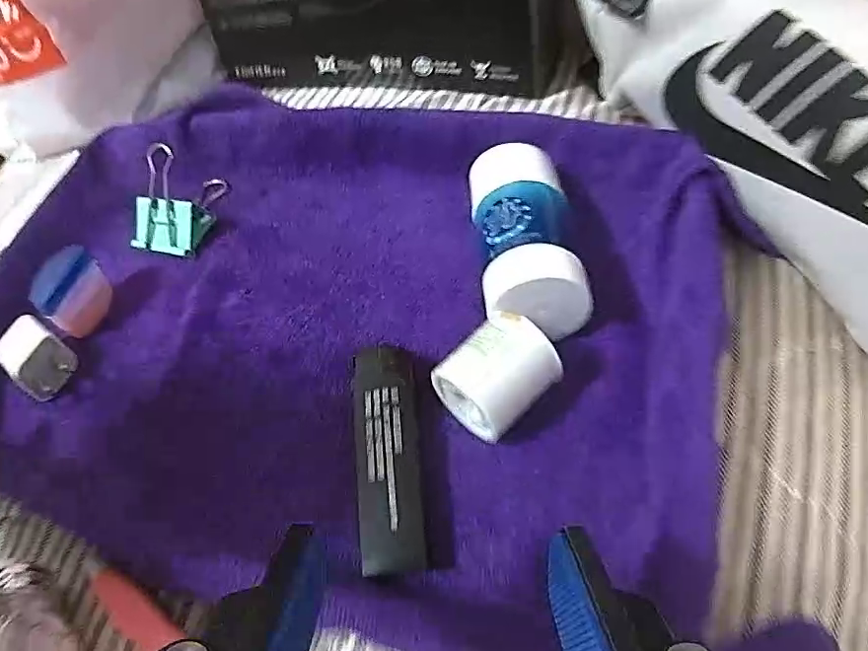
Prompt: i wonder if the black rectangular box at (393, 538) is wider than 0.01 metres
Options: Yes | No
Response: Yes

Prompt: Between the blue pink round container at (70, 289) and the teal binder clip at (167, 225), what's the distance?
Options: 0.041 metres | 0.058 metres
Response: 0.058 metres

